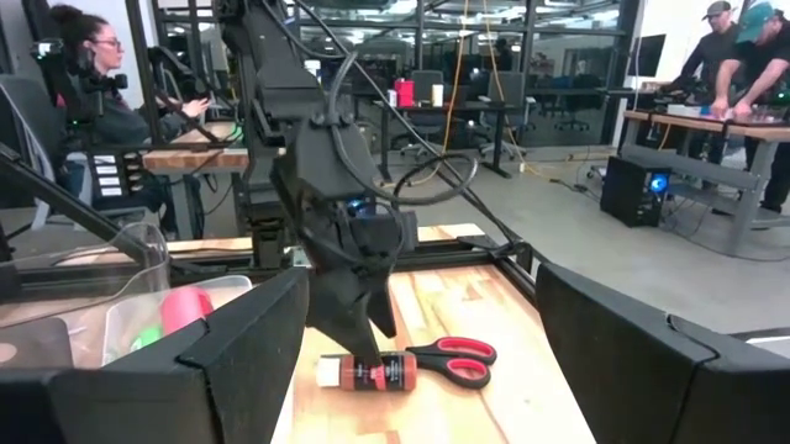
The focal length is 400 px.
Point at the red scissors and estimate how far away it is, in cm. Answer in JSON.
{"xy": [459, 357], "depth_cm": 44.8}
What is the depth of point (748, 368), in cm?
5.7
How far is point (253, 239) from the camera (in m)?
0.589
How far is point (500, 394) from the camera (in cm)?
41.1
